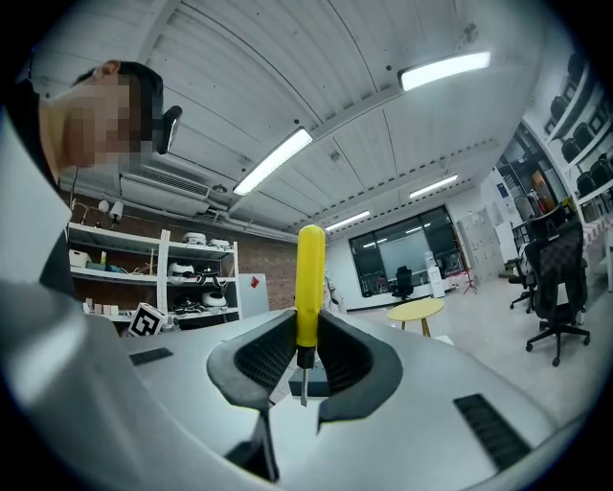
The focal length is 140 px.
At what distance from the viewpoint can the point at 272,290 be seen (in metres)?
3.319

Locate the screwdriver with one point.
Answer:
(309, 287)

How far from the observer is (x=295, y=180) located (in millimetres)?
2476

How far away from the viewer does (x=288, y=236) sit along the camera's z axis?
12.682 feet

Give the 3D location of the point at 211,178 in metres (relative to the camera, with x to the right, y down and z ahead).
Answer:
(-1.539, -0.996, 1.964)

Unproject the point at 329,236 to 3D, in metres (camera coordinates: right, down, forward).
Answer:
(0.902, -0.195, 5.773)

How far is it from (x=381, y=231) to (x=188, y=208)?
5.532 metres

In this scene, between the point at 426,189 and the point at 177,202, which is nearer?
the point at 177,202

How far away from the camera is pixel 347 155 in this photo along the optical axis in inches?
81.40

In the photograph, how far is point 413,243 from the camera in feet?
13.807

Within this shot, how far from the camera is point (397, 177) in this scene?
8.937 ft

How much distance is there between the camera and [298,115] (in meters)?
1.363

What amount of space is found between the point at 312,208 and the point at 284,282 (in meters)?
2.042

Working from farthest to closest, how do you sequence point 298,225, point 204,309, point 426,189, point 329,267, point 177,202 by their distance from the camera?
point 329,267 > point 298,225 > point 426,189 > point 177,202 > point 204,309

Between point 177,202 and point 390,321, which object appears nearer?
point 177,202

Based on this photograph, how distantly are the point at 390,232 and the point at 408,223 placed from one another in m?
0.702

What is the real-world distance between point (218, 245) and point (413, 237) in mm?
5373

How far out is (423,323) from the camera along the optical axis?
110.0cm
